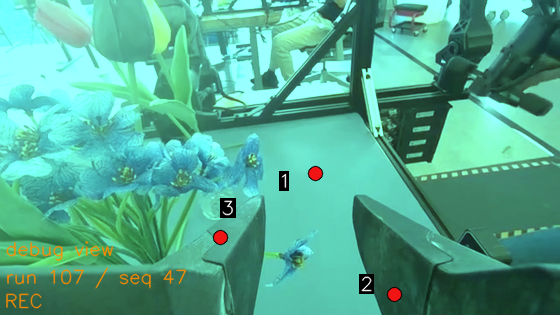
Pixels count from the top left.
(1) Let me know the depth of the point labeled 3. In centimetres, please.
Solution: 7.1
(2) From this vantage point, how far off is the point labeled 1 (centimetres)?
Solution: 51.4
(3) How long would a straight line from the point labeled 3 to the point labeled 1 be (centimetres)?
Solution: 45.0
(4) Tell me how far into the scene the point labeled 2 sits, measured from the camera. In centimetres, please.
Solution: 7.5
